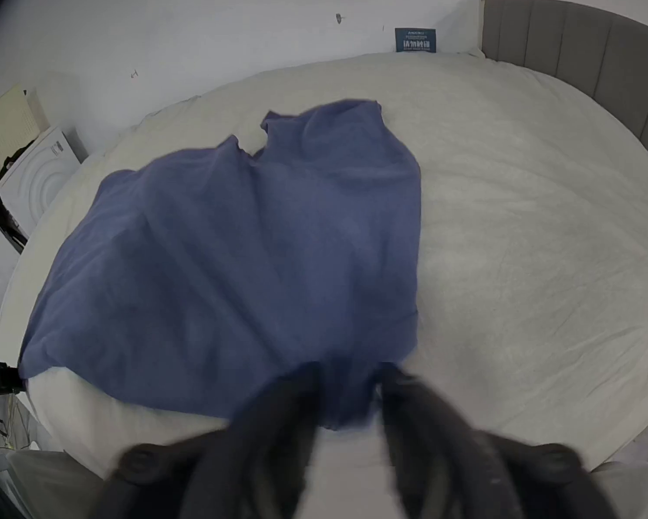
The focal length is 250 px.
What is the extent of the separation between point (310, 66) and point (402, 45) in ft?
1.423

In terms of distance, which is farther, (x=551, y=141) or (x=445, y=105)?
(x=445, y=105)

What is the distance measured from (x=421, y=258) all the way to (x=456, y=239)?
36mm

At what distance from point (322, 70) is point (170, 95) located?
0.820 meters

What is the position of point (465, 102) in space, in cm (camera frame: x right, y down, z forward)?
(22.2, -25.9, 30.4)

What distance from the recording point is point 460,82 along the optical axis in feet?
1.220

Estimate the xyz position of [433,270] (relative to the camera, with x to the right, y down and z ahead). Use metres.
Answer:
(0.077, 0.008, 0.163)

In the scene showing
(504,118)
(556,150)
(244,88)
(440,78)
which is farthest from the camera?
(244,88)

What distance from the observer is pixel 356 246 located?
0.530 ft

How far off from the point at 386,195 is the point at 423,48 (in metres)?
1.073

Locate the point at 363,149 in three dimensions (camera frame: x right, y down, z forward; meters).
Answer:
(0.035, -0.104, 0.217)

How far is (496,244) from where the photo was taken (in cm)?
16.2

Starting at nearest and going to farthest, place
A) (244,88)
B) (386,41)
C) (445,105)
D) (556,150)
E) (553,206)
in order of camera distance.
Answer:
1. (553,206)
2. (556,150)
3. (445,105)
4. (244,88)
5. (386,41)

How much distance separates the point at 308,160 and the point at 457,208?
14.5cm

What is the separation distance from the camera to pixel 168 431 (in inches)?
5.38

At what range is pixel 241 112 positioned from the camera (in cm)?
43.9

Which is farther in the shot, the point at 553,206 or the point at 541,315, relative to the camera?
the point at 553,206

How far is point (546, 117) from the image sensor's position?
0.249 meters

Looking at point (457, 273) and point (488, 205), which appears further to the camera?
point (488, 205)

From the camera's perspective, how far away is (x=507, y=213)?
175 millimetres

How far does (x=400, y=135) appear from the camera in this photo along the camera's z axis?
266mm

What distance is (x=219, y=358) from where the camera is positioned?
0.147m

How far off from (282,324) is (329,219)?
0.079 m
